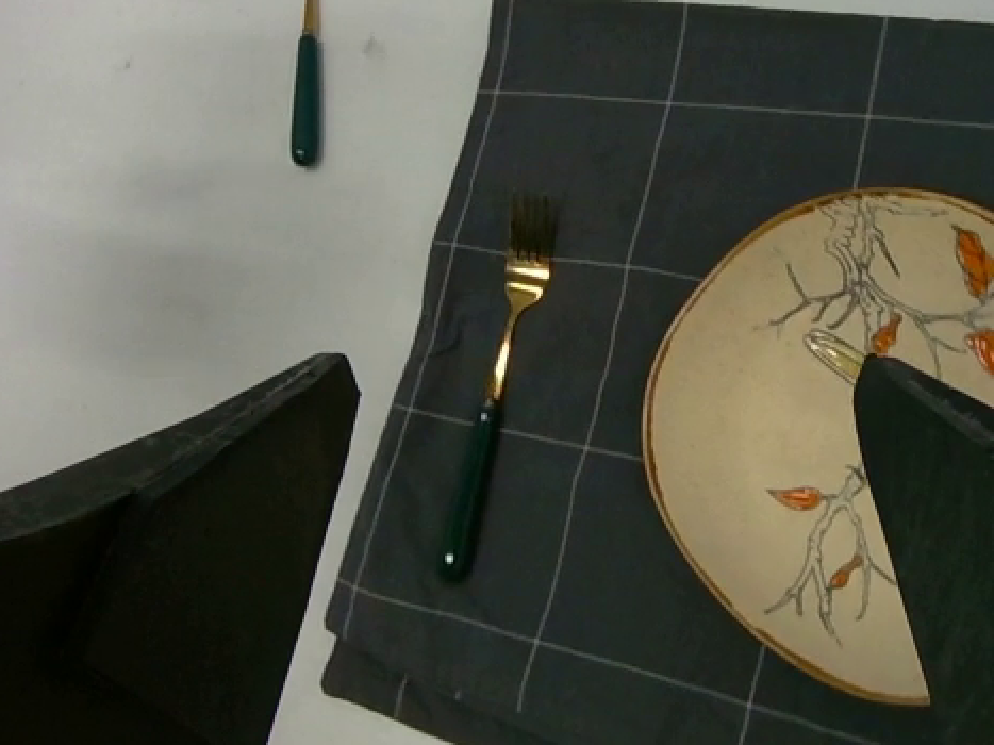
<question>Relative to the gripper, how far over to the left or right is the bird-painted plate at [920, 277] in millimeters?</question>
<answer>right: 137</answer>
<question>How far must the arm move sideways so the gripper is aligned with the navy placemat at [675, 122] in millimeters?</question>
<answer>right: 36</answer>
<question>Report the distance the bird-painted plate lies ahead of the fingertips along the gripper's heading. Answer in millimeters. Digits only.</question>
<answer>146</answer>
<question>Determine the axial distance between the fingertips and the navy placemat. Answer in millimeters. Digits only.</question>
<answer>243</answer>
